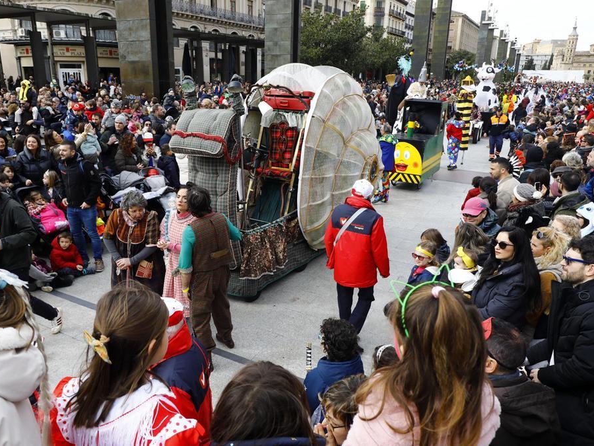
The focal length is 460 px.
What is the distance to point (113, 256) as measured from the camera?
13.6ft

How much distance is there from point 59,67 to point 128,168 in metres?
35.6

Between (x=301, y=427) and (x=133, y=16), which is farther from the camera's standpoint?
(x=133, y=16)

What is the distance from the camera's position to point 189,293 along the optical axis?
4.16 m

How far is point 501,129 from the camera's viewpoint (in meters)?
13.9

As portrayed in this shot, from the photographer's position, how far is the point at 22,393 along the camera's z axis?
137 cm

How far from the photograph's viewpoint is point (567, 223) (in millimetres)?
4026

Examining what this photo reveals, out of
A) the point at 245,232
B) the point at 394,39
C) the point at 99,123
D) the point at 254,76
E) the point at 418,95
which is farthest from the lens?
the point at 394,39

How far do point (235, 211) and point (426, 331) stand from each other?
13.1ft

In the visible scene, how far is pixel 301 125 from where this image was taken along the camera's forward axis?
6.68 m

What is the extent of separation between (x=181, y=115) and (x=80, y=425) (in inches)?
166

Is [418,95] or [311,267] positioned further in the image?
[418,95]

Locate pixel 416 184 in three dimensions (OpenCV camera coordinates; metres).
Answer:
(2.81, -0.91, 11.05)

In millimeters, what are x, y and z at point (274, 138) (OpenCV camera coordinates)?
(-328, -1222, 6585)

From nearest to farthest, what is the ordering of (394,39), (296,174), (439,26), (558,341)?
(558,341) → (296,174) → (439,26) → (394,39)

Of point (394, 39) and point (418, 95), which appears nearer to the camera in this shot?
point (418, 95)

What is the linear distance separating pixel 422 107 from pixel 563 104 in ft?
40.0

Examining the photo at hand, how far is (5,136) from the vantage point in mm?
6856

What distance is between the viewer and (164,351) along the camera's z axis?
182 cm

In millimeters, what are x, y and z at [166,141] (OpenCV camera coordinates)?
(-2686, -1684, 9191)

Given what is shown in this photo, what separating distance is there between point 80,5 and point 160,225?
123 ft

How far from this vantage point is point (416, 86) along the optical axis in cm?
1293

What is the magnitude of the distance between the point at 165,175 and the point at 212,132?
309cm
